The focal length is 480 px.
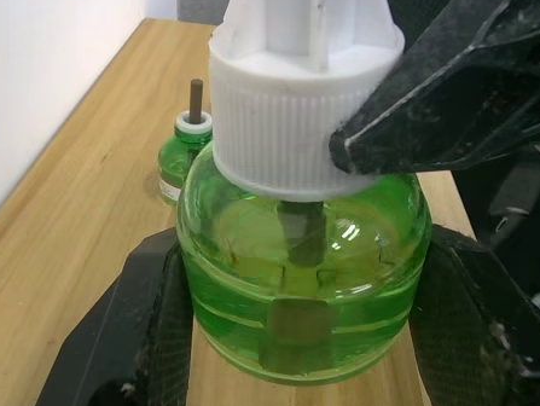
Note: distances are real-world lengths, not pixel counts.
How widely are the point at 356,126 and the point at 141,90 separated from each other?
1.242 feet

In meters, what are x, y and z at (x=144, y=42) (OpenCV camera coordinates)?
(-0.131, -0.167, 0.489)

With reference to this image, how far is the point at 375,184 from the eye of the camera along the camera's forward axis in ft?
0.228

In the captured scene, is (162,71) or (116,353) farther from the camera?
(162,71)

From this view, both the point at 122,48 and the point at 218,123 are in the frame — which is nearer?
the point at 218,123

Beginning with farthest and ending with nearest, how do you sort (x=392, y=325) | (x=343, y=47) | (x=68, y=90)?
(x=68, y=90) → (x=392, y=325) → (x=343, y=47)

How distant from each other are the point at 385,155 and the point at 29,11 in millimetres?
326

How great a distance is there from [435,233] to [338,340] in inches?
0.95

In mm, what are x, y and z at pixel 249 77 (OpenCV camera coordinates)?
(-3, -16, 60)

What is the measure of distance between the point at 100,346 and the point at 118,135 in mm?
306

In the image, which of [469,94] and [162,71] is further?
[162,71]

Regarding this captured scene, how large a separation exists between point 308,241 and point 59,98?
351 millimetres

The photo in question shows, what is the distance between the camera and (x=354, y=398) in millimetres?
205

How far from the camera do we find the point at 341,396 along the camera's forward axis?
0.205m

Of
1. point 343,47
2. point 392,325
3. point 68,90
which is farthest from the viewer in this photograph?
point 68,90

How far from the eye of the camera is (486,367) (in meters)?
0.064

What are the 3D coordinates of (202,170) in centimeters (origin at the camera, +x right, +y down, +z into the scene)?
(-1.1, -0.5, 7.7)

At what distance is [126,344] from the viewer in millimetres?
61

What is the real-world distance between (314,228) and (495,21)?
3.6 cm

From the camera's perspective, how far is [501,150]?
2.81 inches

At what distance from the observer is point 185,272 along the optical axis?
0.081 metres

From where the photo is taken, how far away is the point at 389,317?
0.079m

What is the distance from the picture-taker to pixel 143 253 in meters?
0.078
